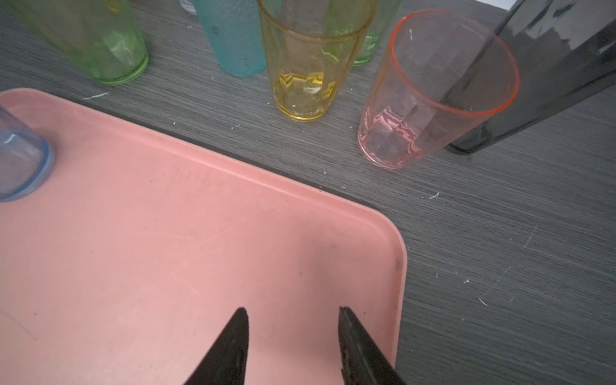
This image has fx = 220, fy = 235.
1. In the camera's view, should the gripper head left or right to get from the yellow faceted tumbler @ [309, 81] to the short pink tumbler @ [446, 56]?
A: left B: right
B
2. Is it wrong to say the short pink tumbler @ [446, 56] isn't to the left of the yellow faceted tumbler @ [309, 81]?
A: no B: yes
A
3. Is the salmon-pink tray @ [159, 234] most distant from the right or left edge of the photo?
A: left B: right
B
